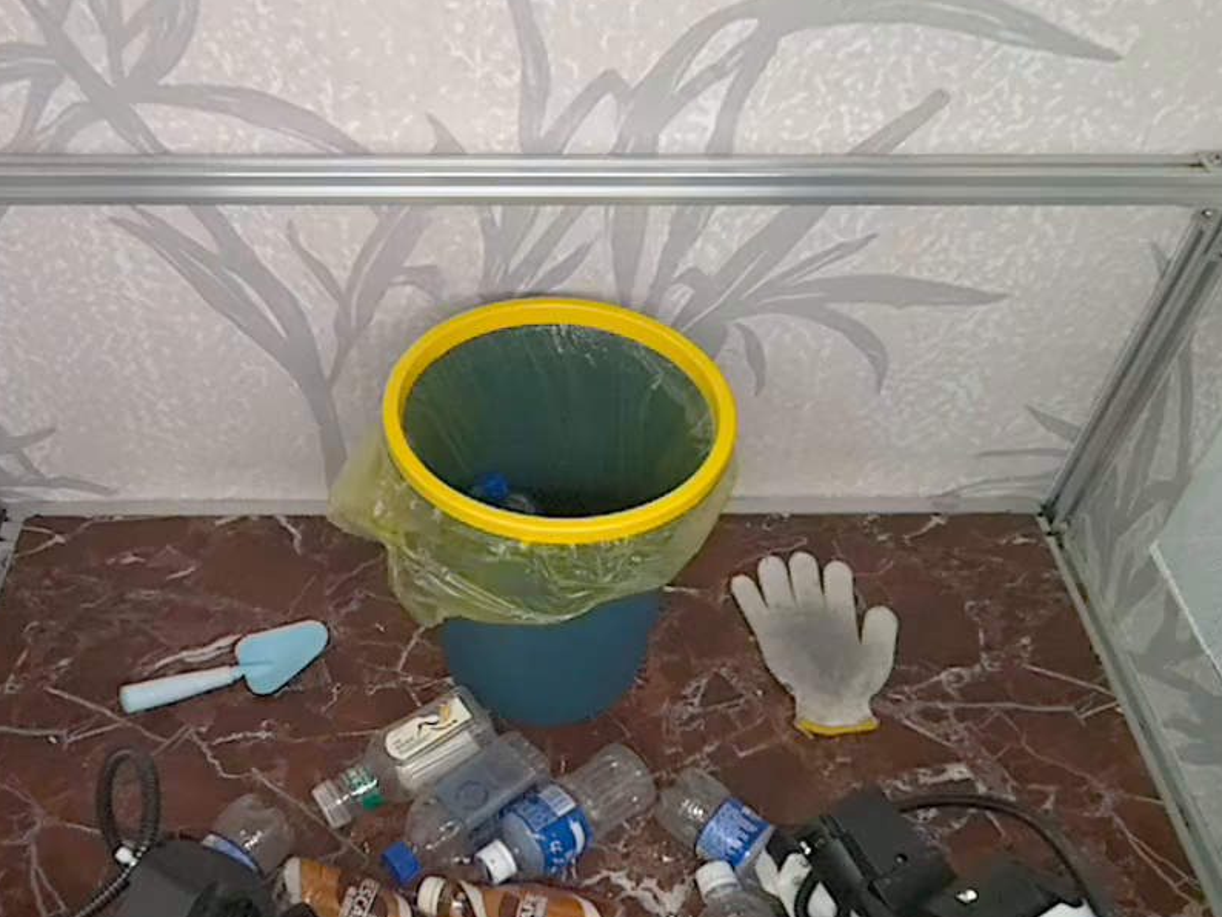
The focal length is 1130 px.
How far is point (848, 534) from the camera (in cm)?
122.5
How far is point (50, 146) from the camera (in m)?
0.967
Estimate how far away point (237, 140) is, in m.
0.965
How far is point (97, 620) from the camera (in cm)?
115.1
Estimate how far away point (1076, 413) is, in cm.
119.7
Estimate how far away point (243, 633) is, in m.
1.134
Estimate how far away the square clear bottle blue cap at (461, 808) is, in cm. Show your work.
Edges: (390, 878), (532, 737)
Real span ≈ 17.0 cm
Span in pixels = sqrt((532 - 390)^2 + (878 - 737)^2) = 200 px
Distance = focal length * real span / span in pixels = 1130 * 17.0 / 200 = 96.0 cm
